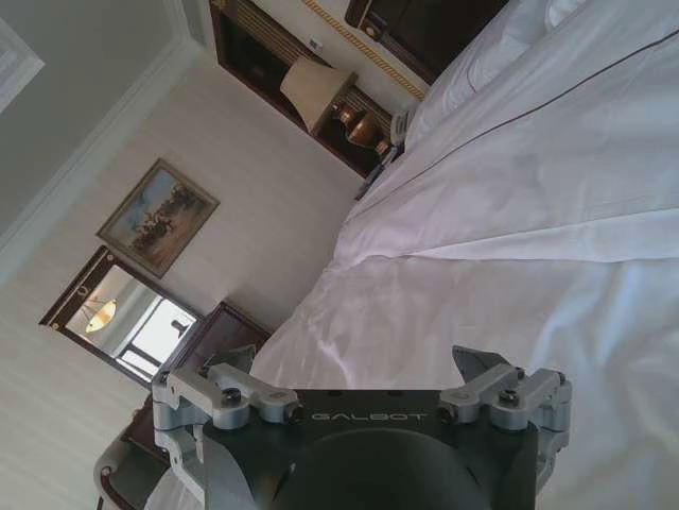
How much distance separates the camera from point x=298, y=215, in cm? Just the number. 353.4
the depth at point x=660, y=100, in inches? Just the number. 12.0
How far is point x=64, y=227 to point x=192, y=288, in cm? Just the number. 105.7
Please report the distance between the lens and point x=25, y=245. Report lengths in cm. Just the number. 305.8
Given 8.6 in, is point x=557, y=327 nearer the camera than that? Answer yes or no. no
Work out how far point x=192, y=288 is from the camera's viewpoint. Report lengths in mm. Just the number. 3332
